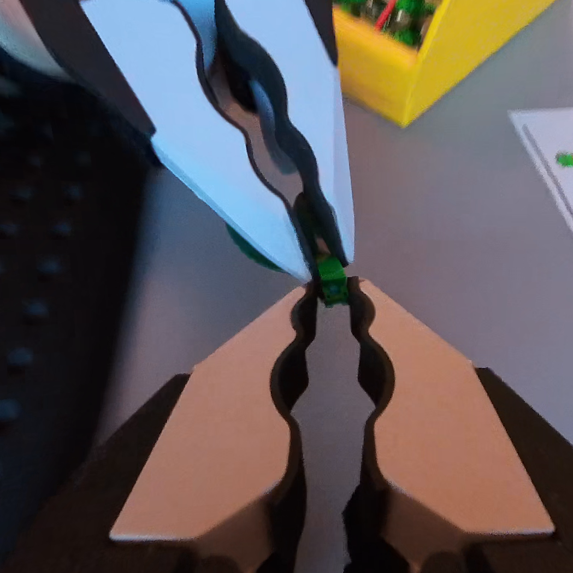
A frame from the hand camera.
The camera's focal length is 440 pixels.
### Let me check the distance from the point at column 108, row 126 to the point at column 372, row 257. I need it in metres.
approx. 0.160 metres

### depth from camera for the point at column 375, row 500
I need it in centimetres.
approx. 6.8 centimetres

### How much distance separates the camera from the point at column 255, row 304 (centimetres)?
approx. 22.2 centimetres

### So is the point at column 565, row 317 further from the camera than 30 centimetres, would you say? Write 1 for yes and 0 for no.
0

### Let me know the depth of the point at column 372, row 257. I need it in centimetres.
approx. 23.5 centimetres

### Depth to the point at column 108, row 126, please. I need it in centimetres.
approx. 26.1 centimetres

